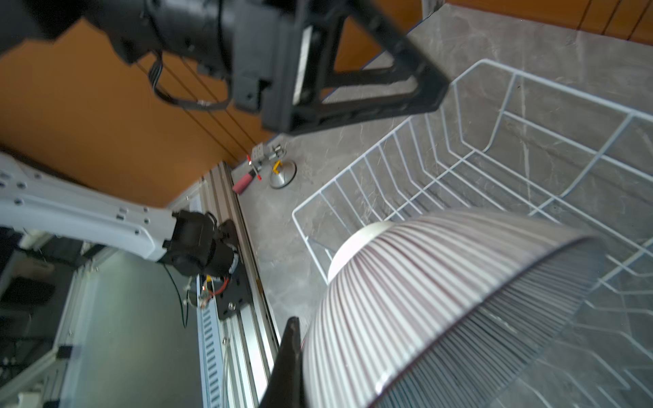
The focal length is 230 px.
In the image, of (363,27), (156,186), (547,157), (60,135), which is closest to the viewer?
(363,27)

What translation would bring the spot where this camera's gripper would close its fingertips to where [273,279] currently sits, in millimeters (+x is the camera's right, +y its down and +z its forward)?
(-81, 90, 322)

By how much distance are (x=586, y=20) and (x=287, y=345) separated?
2.238ft

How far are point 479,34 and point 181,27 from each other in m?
0.606

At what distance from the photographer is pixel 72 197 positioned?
28.1 centimetres

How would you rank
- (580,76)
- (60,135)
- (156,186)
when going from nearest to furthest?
(580,76), (60,135), (156,186)

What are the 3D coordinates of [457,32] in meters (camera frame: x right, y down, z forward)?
(0.315, -0.350, 0.518)

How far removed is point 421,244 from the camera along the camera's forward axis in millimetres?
62

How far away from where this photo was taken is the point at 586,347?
23.0 centimetres

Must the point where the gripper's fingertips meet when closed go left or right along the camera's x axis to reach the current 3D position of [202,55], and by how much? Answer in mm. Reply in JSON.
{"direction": "left", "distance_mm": 63}

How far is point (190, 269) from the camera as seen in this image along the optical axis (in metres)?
0.367

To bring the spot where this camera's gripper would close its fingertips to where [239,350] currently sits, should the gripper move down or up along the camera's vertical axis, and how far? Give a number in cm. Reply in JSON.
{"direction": "down", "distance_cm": 18.7}

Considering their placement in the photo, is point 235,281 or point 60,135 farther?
point 60,135

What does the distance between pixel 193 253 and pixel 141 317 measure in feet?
0.966

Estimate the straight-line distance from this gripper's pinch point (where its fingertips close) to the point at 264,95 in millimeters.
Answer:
97

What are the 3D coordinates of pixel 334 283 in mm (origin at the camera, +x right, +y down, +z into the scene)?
(5, 27, 76)

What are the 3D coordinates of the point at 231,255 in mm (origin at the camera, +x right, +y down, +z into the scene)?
(-172, 108, 450)

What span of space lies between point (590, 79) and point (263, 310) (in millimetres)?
628

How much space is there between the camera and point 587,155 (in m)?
0.307

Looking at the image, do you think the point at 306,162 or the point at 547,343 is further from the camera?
the point at 306,162

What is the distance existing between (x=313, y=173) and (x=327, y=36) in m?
0.403

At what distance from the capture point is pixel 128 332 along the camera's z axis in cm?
50.2

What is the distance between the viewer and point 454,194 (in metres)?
0.351

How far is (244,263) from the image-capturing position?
0.461 metres

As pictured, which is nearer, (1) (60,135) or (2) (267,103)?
(2) (267,103)

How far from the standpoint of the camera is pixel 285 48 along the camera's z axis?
92 millimetres

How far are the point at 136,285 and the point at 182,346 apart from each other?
9.75 inches
